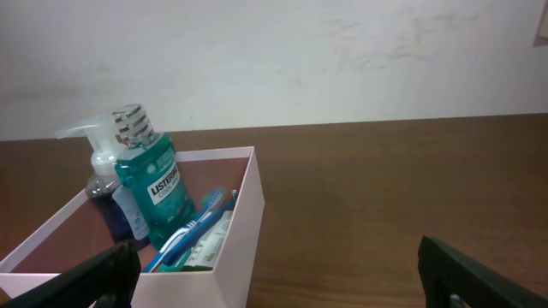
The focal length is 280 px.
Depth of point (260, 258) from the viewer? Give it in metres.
0.316
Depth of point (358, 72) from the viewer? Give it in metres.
0.559
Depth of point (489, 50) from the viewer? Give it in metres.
0.498
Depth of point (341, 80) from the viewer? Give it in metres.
0.573
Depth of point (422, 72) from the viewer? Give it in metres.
0.537
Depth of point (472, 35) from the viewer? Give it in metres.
0.492
